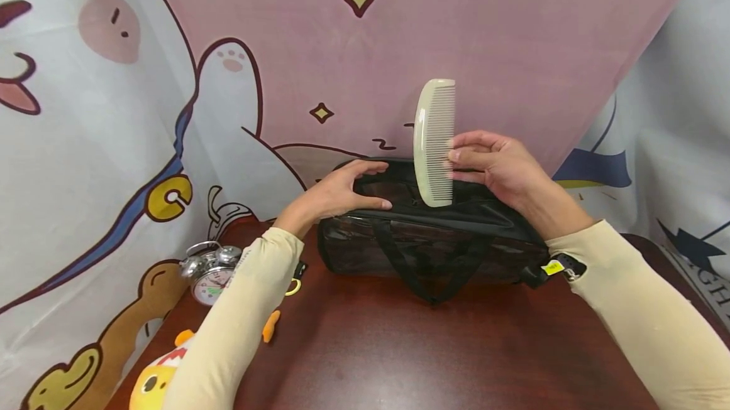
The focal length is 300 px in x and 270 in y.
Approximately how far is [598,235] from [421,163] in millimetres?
228

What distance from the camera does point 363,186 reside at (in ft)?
1.93

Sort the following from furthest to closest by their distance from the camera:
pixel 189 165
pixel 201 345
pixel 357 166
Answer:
pixel 189 165 → pixel 357 166 → pixel 201 345

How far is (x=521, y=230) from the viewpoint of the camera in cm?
40.0

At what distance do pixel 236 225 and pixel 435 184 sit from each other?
1.945ft

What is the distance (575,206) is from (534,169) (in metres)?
0.06

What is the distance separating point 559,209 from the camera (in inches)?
13.40

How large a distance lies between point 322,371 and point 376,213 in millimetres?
308

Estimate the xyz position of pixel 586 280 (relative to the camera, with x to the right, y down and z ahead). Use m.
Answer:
(0.238, 0.090, 0.313)

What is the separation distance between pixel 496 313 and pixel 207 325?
47.3cm

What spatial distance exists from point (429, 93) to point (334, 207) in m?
0.22

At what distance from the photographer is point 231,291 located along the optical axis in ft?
1.14

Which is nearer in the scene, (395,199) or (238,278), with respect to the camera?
(238,278)

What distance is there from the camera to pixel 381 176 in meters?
0.58

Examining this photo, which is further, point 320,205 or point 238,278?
point 320,205

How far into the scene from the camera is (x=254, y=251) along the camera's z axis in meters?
0.37

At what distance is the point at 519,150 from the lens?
0.37 metres

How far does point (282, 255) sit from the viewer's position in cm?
36.3

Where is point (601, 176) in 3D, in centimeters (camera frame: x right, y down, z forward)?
(43.1, -5.8, 53.6)

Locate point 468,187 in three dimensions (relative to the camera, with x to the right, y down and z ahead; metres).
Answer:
(0.164, -0.031, 0.467)

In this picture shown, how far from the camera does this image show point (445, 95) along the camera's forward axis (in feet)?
1.33

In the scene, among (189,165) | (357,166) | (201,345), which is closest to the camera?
(201,345)
